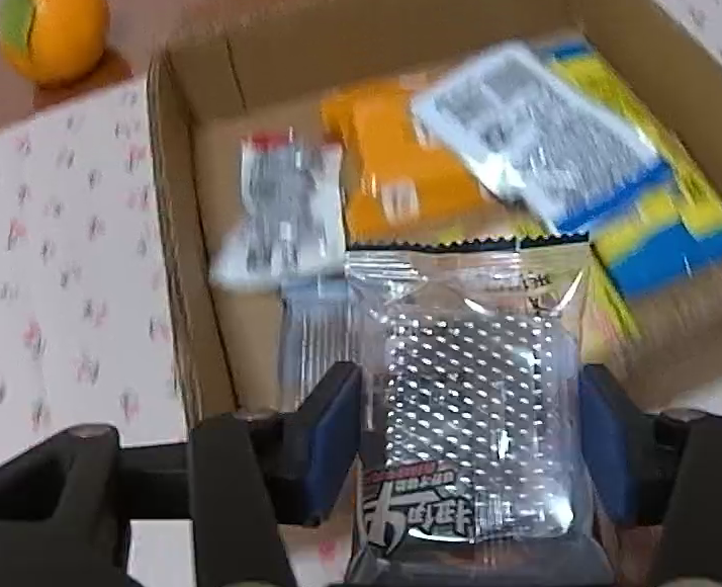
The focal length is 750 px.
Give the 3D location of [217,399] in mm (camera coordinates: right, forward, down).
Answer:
(-53, 272, 39)

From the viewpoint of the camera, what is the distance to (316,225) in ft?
1.113

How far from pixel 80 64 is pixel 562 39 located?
1.036 ft

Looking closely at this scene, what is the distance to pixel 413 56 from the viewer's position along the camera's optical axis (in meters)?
0.416

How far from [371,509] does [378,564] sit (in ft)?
0.036

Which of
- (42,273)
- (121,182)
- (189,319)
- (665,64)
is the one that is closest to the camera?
(189,319)

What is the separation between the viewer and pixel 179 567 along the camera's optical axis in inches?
11.26

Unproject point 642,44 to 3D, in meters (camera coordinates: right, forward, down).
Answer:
(0.146, 0.358, -0.129)

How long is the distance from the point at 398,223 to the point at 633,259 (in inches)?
4.14

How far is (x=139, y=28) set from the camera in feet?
1.668

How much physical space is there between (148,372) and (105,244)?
8.8 cm

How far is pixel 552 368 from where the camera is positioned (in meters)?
0.144

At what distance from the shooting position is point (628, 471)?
0.329ft

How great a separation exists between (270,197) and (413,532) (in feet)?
0.756

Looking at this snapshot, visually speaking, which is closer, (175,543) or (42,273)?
(175,543)

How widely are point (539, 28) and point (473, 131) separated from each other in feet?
0.422

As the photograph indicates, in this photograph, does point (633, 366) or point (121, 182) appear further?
point (121, 182)

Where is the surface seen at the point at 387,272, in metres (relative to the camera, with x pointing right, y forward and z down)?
(0.006, 0.161, -0.004)

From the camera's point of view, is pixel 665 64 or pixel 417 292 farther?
pixel 665 64

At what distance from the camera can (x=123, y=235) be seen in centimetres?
39.1

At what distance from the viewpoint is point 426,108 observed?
0.351 metres

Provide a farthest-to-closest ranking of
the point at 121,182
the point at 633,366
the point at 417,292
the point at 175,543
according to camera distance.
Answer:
the point at 121,182
the point at 175,543
the point at 633,366
the point at 417,292

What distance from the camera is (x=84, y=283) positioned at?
376 millimetres
